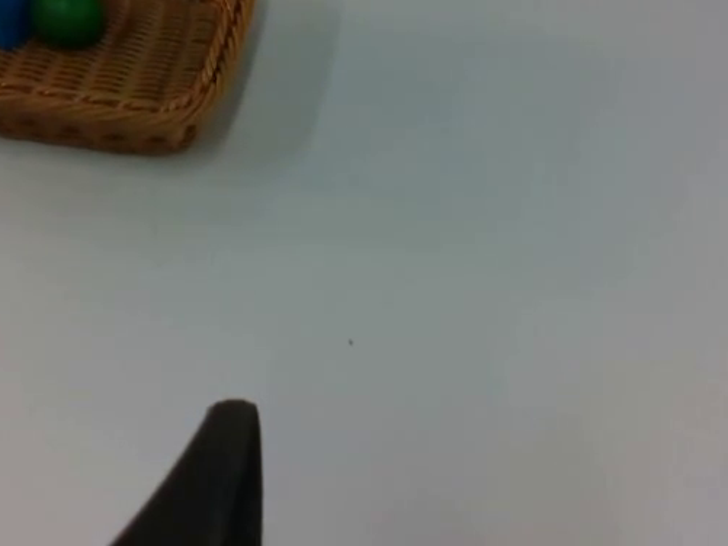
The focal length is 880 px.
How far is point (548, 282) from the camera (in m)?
0.474
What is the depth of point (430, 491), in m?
0.397
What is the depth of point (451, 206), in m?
0.508
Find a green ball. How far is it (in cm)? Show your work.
Location: (66, 7)
Edges: (31, 11), (103, 11)
Apparent span = 103 - 31 = 72 px
Real span ≈ 4.4 cm
Distance from the camera = focal length * real span / apparent span = 880 * 4.4 / 72 = 53.8 cm
